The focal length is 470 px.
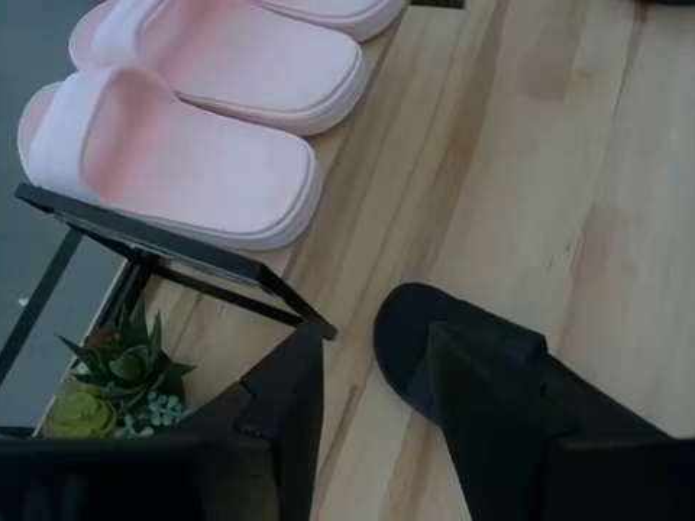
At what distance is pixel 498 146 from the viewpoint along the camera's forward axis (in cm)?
45.7

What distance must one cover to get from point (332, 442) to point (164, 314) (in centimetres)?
21.0

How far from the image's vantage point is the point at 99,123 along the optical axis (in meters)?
0.299

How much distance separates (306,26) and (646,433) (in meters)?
0.327

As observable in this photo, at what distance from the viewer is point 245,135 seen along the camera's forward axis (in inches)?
11.70

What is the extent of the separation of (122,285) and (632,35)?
570 millimetres

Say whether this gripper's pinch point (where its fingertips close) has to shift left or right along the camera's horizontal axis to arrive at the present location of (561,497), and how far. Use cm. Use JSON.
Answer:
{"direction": "right", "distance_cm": 1.9}

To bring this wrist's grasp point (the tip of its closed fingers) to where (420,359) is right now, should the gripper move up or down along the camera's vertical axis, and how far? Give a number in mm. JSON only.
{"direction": "down", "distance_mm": 57}

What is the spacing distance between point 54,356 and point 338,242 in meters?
1.386

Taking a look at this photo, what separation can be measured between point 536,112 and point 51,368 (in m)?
1.550

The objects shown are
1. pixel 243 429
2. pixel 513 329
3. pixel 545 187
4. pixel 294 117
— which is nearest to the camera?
pixel 243 429

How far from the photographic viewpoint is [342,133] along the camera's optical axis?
12.60 inches

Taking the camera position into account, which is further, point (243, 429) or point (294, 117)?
point (294, 117)

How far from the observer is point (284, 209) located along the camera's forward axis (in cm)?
27.4

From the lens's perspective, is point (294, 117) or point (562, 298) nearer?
point (294, 117)

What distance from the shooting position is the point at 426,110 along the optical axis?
1.602 feet

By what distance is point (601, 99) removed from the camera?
454mm

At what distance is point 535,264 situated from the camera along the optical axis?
0.410m

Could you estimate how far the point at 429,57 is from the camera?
1.681ft

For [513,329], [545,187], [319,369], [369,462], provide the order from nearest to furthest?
[319,369] < [513,329] < [369,462] < [545,187]

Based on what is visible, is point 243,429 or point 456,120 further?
point 456,120

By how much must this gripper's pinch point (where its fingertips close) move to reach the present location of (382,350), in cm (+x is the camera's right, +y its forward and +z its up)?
(2.2, 27.4, -5.4)

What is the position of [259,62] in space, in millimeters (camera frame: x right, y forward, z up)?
(-60, 321, 136)

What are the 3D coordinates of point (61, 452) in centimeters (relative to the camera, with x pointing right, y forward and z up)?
(-2.1, 3.4, -1.4)

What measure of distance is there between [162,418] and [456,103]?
0.404m

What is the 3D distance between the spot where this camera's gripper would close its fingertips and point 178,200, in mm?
222

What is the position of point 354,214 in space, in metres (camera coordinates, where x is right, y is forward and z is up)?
(0.006, 0.462, 0.045)
